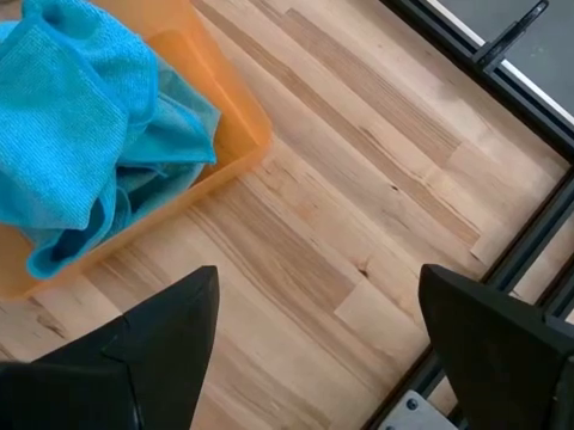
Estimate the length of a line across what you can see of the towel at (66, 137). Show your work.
Real span ≈ 17.0 cm
Opposite edges: (19, 227), (125, 29)
Span in pixels = √((125 - 19)² + (227 - 29)²) = 225 px
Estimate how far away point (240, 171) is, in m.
0.38
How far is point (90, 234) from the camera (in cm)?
29.2
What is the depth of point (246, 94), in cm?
39.3
